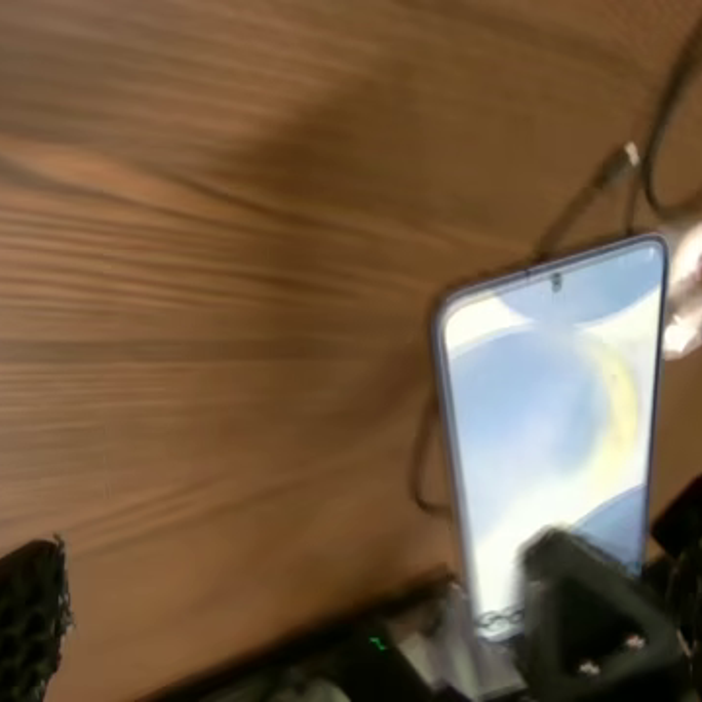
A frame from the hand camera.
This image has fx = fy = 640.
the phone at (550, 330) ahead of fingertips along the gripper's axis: 96 millimetres
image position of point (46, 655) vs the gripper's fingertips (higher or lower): lower
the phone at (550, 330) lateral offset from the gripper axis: 57 millimetres to the right
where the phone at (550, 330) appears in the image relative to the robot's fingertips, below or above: above
